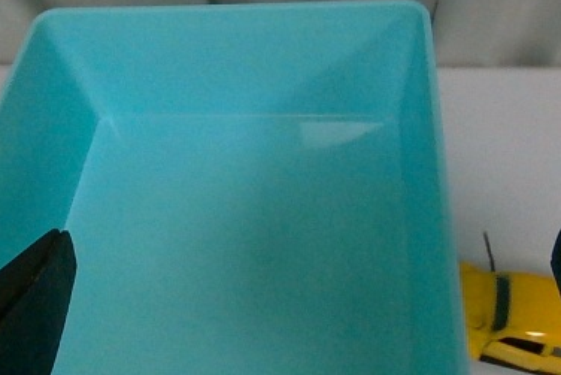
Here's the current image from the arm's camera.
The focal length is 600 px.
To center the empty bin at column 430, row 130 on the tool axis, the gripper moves 8cm right and 9cm down.
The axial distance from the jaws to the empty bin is 17cm.
